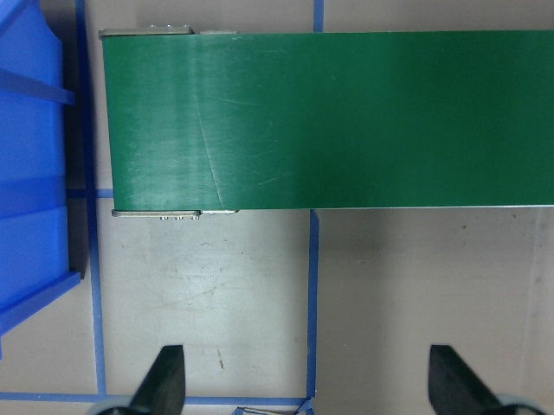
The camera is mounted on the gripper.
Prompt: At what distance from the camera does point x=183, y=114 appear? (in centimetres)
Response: 35 centimetres

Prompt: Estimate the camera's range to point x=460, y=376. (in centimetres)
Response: 12 centimetres

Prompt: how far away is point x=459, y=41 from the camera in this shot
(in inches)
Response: 13 inches

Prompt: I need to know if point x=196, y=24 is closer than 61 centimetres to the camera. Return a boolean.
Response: true

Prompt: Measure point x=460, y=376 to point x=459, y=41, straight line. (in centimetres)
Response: 31 centimetres

